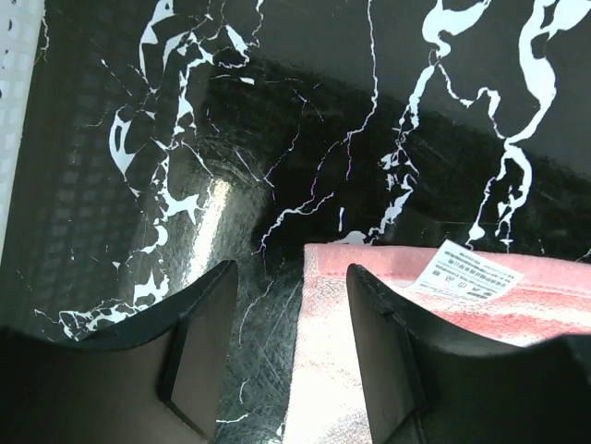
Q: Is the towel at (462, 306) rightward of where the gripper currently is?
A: yes
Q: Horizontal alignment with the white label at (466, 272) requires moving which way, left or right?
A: right
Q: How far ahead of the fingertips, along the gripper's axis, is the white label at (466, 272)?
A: 8 millimeters
